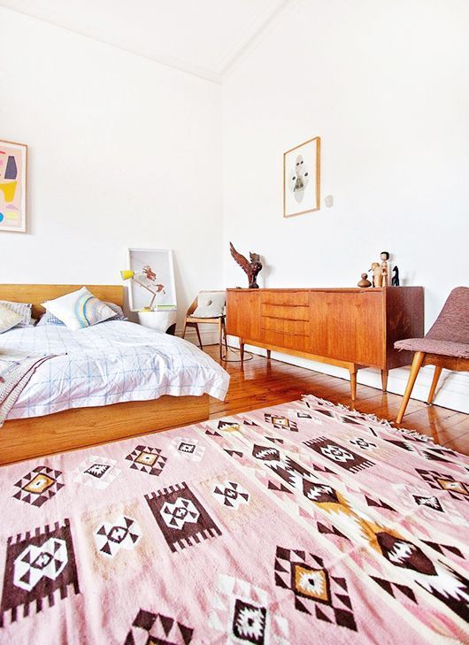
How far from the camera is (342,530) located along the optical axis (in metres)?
1.09

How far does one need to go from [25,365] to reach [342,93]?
10.4 ft

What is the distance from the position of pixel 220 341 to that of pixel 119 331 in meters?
1.30

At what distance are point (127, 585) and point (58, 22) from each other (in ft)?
16.3

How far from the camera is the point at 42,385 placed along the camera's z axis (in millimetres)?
1529

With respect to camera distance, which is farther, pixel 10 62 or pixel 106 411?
pixel 10 62

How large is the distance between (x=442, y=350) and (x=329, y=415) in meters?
0.74

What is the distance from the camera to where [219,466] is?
1491 millimetres

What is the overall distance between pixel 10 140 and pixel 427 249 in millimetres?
4036

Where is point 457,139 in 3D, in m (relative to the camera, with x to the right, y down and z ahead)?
(1.43, -1.17, 2.15)

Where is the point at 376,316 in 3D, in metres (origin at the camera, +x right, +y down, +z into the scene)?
(0.94, -0.04, 2.23)

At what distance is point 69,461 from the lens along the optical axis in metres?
1.53

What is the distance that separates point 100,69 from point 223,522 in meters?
4.72

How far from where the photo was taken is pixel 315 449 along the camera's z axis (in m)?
1.65

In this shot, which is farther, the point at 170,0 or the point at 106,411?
the point at 170,0

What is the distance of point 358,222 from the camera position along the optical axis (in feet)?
9.27

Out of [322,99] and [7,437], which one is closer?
[7,437]

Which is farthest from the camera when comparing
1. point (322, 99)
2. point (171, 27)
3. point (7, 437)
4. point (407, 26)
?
point (171, 27)

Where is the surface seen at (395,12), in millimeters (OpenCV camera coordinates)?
(1172, -2248, 2449)

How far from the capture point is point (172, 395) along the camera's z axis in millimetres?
1897

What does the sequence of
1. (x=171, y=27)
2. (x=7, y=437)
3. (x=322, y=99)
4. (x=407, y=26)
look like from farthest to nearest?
(x=171, y=27)
(x=322, y=99)
(x=407, y=26)
(x=7, y=437)

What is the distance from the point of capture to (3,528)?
109cm

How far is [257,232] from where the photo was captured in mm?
4055
